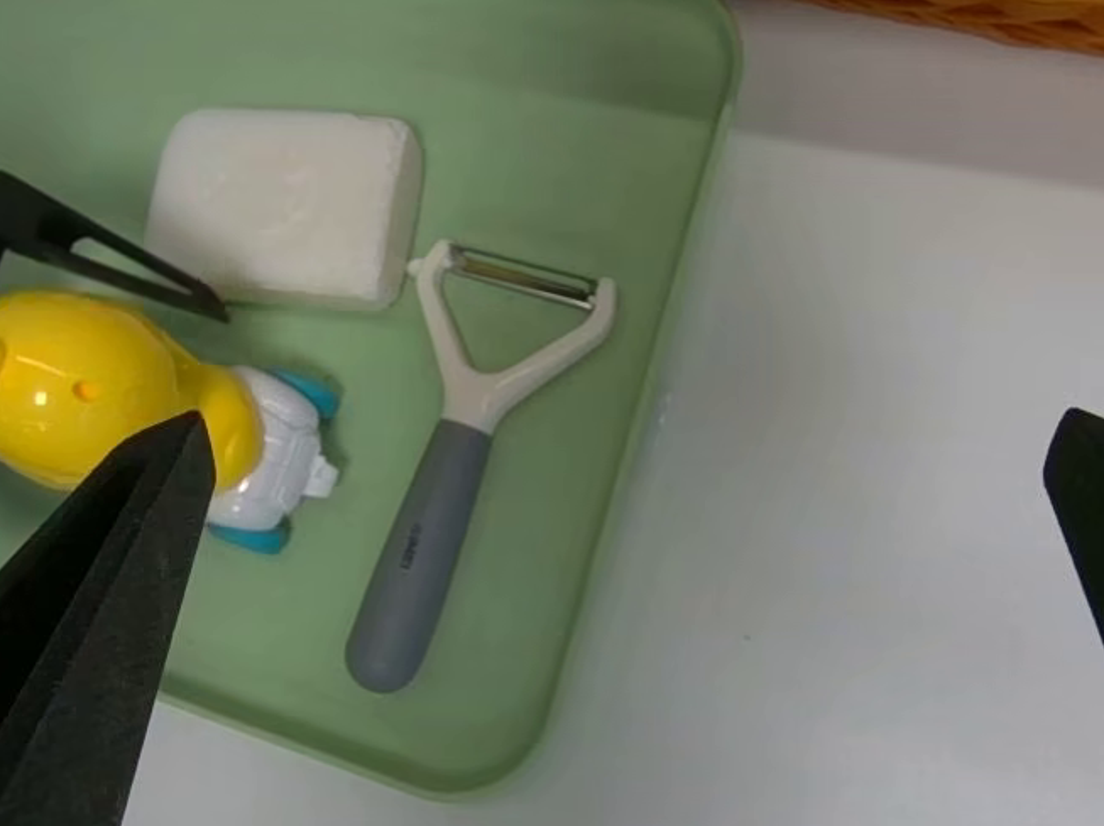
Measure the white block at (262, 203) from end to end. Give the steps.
Actual size ≈ 8.8 cm
Endpoints: (155, 194), (414, 216)
Size in pixels = √((414 − 155)² + (216 − 194)²) = 260 px
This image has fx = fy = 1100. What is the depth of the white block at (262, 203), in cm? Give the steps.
Distance = focal length × actual size / size in pixels = 1100 × 8.8 / 260 = 37.2 cm
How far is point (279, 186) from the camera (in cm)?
34.9
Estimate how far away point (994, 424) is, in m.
0.315
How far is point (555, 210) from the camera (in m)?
0.355
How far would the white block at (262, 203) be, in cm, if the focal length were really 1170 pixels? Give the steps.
Distance = focal length × actual size / size in pixels = 1170 × 8.8 / 260 = 39.6 cm
